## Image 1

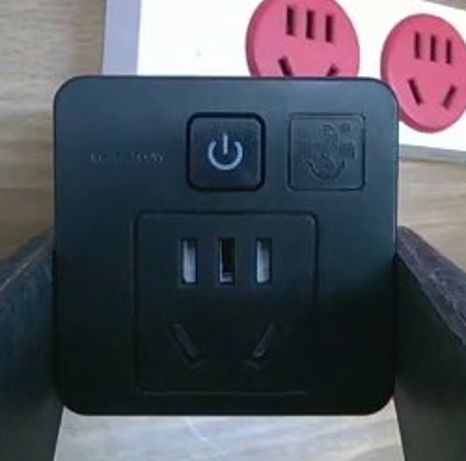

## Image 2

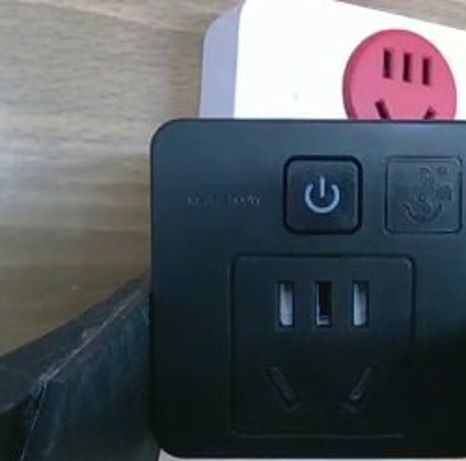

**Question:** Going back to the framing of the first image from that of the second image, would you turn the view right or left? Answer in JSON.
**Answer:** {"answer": "right"}

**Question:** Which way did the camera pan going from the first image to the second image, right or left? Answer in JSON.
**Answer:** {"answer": "left"}

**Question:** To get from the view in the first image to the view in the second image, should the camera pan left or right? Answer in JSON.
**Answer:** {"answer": "left"}

